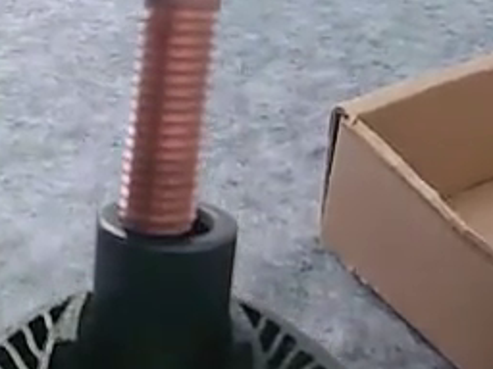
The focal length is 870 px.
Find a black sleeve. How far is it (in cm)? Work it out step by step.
Position in the image: (156, 346)
Opposite edges: (78, 340), (230, 351)
Size in the image = √((230 − 78)² + (351 − 340)²) = 152 px
Physical size ≈ 2.1 cm
Distance = focal length × physical size / size in the image = 870 × 2.1 / 152 = 12.0 cm
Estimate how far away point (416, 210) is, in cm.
20.2
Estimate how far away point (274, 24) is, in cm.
40.5
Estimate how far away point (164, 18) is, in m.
0.108
